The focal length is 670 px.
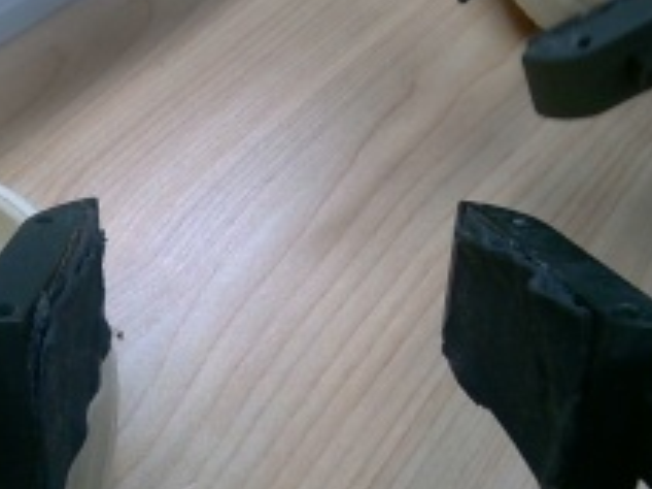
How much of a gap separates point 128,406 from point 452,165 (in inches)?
5.60

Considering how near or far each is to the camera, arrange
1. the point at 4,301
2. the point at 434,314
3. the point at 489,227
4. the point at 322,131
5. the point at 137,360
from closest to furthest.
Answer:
the point at 4,301
the point at 489,227
the point at 137,360
the point at 434,314
the point at 322,131

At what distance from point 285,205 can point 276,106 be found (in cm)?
4.1

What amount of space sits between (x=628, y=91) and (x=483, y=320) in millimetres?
93

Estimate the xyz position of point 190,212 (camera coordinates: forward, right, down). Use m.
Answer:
(0.205, -0.043, -0.010)

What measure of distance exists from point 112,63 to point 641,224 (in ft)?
0.646

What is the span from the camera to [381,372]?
0.200 m

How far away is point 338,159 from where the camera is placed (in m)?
0.234

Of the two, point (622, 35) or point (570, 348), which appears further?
point (622, 35)

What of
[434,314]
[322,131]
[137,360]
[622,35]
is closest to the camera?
[622,35]

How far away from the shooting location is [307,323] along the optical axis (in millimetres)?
200

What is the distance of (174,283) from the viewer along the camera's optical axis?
19.2 cm

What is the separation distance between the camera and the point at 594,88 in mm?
160

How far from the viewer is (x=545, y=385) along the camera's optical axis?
0.084 m

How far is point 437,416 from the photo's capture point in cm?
19.9

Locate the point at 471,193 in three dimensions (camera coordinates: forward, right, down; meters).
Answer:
(0.245, 0.049, -0.018)

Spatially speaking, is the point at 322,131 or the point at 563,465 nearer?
the point at 563,465

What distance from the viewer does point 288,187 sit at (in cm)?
22.2

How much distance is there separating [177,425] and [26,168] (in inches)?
3.58

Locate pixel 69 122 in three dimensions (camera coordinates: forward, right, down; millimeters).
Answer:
(207, -83, -40)

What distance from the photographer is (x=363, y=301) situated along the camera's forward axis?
0.688 ft

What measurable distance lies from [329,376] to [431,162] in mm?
91

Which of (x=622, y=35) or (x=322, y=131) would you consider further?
(x=322, y=131)
